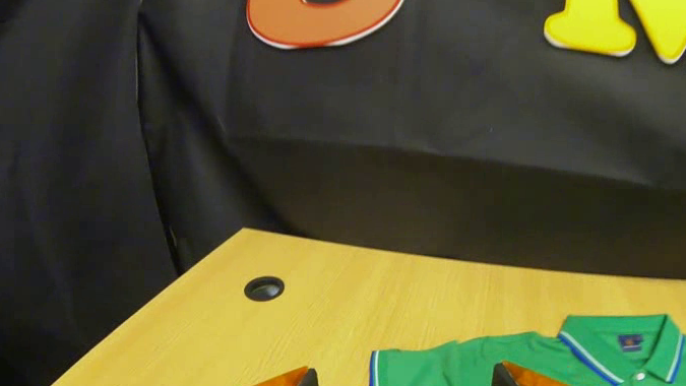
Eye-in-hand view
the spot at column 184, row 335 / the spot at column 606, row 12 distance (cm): 62
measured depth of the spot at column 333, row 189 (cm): 46
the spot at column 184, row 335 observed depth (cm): 32
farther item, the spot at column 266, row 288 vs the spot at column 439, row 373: spot at column 266, row 288
